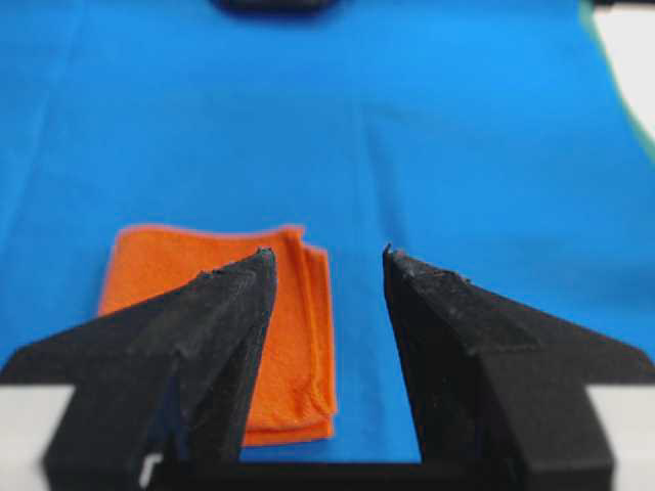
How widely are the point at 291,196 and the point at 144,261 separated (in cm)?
13.2

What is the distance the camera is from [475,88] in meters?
0.613

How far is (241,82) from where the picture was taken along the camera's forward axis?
0.603 meters

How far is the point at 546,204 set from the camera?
1.694 ft

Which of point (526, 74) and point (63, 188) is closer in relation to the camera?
point (63, 188)

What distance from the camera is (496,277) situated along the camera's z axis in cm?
46.7

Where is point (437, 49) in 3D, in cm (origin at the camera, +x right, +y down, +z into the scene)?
(12.2, -19.2, 65.2)

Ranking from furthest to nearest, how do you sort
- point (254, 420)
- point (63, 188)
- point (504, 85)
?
1. point (504, 85)
2. point (63, 188)
3. point (254, 420)

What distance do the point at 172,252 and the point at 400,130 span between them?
0.238 meters

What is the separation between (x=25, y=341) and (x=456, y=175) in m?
0.345

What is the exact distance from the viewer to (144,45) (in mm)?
636

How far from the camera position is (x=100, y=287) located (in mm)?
447

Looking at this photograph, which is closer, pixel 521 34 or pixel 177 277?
pixel 177 277

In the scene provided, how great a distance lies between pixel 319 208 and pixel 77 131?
221 mm

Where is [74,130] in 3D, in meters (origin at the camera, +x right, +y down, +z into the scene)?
(-0.205, -0.094, 0.551)

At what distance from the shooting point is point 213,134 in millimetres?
554

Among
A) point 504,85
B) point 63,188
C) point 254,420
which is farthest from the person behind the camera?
point 504,85

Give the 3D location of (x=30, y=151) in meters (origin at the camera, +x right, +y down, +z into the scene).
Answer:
(-0.234, -0.073, 0.532)

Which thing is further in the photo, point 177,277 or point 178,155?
point 178,155

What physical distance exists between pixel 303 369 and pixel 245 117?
0.262m

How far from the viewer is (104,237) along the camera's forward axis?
47.6cm

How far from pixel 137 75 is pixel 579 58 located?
17.09 inches

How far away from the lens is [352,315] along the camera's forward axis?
0.440 m
